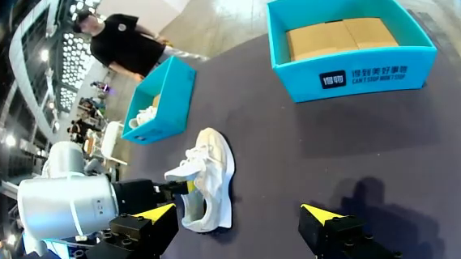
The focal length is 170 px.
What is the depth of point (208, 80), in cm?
63.0
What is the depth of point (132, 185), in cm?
25.0
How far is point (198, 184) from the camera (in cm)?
36.6
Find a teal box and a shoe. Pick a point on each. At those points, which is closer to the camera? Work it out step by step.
Teal box: at (376, 70), depth ~ 22.7 cm
Shoe: at (208, 165), depth ~ 40.2 cm
Comparison: 22.7 < 40.2
Answer: teal box
